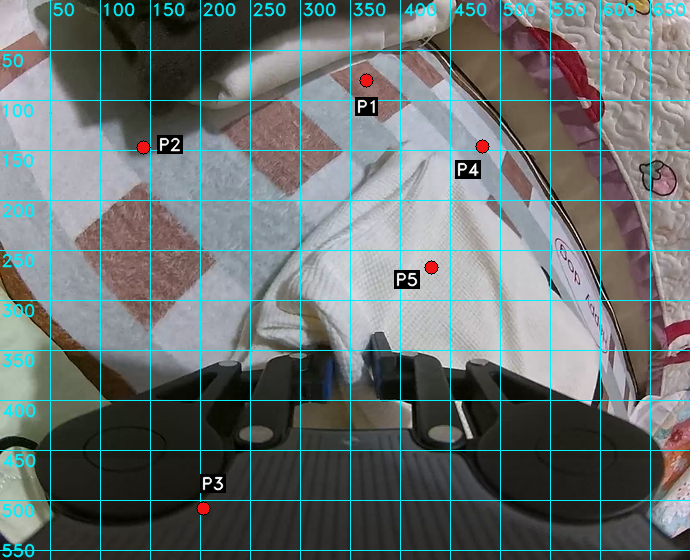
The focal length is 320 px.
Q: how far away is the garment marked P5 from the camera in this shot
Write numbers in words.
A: Twenty centimetres
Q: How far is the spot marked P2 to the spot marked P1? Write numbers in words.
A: Twenty-two centimetres
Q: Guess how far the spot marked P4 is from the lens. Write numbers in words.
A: Thirty-seven centimetres
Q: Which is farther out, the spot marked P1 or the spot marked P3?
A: The spot marked P1
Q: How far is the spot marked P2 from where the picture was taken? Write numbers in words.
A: Sixteen centimetres
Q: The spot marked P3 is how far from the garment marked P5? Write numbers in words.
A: Nineteen centimetres
